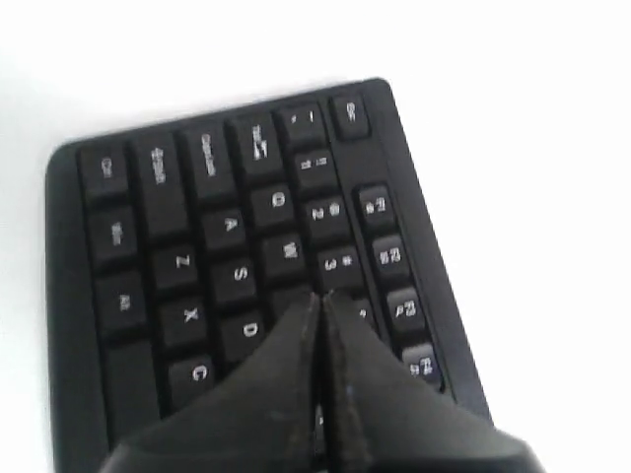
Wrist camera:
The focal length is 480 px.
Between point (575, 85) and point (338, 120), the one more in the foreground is point (338, 120).
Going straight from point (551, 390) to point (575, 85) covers 13.7 centimeters.
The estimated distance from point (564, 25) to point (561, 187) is 8.4 centimeters.
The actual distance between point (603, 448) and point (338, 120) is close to 16.1 centimeters.
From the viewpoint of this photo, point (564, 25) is 23.7 centimeters away.
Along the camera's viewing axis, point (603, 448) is 18.5 centimeters out.
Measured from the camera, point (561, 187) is 21.4 centimeters away.
